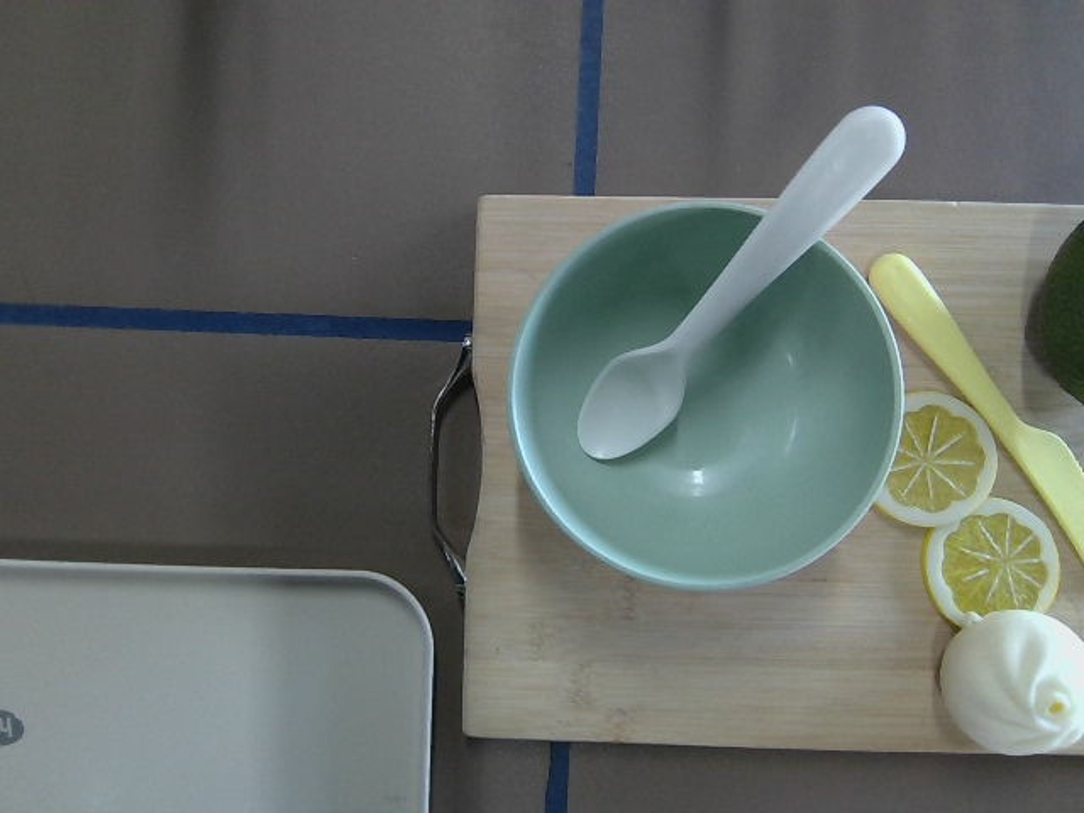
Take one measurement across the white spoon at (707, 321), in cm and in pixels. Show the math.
Physical size ≈ 16.0 cm
Edge pixels: (584, 450), (900, 121)
Size in pixels = √((900 - 584)² + (450 - 121)²) = 456 px
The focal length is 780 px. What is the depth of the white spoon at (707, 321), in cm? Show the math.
Distance from the camera = focal length × physical size / size in pixels = 780 × 16.0 / 456 = 27.4 cm
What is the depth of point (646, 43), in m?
0.36
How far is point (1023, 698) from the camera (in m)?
0.31
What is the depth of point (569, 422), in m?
0.31
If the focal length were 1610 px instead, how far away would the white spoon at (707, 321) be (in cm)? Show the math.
Distance from the camera = focal length × physical size / size in pixels = 1610 × 16.0 / 456 = 56.5 cm
